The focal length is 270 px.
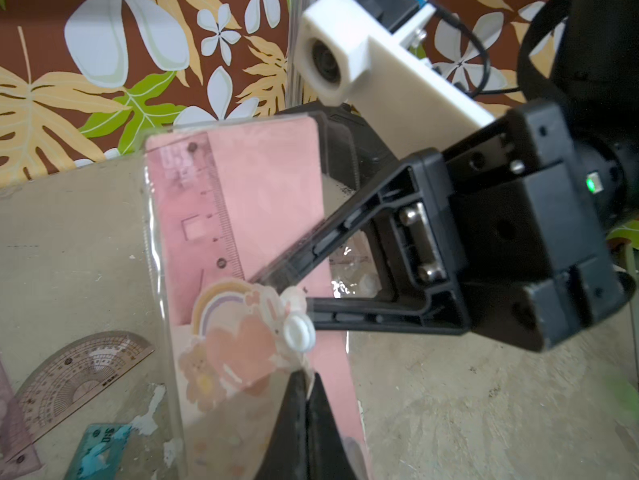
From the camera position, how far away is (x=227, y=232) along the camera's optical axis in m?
0.103

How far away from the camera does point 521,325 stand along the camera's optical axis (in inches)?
3.47

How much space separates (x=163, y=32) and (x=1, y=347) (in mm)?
482

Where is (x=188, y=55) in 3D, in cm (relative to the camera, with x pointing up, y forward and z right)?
(32.9, 50.0, -25.0)

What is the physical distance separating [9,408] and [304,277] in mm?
256

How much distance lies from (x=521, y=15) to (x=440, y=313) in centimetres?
52.3

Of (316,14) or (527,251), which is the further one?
(316,14)

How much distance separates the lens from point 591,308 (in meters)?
0.083

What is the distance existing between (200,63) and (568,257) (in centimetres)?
63.4

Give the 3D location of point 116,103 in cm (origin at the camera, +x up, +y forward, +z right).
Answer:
(22.0, 44.5, -35.0)

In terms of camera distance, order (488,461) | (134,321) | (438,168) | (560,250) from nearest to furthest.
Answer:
1. (560,250)
2. (438,168)
3. (488,461)
4. (134,321)

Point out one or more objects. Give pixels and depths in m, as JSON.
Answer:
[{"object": "white snap", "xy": [299, 331], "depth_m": 0.087}, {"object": "protractor", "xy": [86, 367], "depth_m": 0.215}, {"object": "ruler", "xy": [195, 216], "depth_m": 0.102}]

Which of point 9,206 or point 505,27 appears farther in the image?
point 505,27

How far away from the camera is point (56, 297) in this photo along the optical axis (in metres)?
0.253

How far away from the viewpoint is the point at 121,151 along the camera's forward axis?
0.485 meters

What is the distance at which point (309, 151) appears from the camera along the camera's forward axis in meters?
0.118

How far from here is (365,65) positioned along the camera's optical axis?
0.395 ft

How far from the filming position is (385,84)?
0.122 metres
